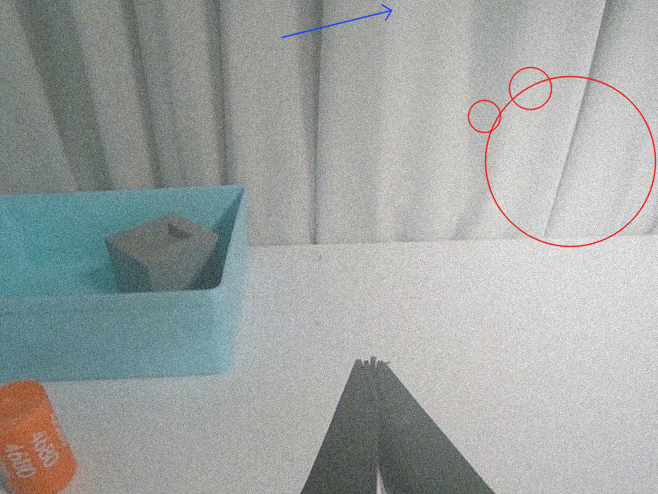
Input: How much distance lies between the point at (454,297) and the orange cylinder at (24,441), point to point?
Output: approx. 17.7 inches
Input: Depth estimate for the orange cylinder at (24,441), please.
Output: approx. 12.8 inches
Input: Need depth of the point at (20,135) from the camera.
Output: approx. 23.2 inches
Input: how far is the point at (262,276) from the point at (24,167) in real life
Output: approx. 13.2 inches
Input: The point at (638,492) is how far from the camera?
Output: approx. 14.3 inches
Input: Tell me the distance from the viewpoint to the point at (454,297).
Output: approx. 23.0 inches
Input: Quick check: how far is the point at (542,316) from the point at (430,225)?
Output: approx. 8.0 inches
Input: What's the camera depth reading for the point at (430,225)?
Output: approx. 27.2 inches
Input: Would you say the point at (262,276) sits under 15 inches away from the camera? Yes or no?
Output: no
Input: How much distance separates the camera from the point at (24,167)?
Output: approx. 24.1 inches
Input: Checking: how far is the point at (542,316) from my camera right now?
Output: approx. 21.7 inches
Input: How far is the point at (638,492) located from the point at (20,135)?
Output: approx. 28.4 inches
